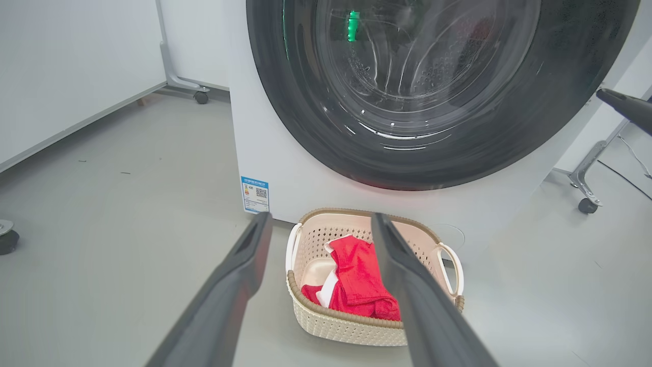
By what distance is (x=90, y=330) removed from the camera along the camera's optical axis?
33.9 centimetres

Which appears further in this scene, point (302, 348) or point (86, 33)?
point (86, 33)

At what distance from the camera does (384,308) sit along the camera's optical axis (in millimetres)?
368

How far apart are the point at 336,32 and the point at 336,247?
1.073 ft

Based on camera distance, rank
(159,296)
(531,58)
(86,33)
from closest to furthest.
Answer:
(531,58) < (159,296) < (86,33)

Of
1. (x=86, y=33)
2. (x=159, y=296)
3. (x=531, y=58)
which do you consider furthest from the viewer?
(x=86, y=33)

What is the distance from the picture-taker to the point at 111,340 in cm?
33.8

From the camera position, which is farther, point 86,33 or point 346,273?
point 86,33

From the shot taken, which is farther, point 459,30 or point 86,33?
point 86,33

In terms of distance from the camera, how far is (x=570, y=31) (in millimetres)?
253

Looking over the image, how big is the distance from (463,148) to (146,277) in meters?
0.55

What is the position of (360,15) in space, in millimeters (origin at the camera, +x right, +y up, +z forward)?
(42, 231, 315)

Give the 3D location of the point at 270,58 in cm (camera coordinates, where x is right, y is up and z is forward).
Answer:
(-7.3, 17.5, 31.6)

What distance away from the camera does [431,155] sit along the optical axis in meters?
0.37

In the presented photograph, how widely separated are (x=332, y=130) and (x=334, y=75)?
78mm

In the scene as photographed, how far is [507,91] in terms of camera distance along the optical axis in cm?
31.1

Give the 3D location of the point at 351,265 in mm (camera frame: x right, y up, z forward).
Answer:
(40, -119, 420)

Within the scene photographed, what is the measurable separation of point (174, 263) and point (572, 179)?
4.378 feet

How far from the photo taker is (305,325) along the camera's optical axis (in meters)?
0.38

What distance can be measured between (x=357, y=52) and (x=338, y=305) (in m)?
0.37

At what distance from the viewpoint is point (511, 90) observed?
30.8cm

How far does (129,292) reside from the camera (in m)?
0.39

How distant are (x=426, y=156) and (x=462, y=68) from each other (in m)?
0.13
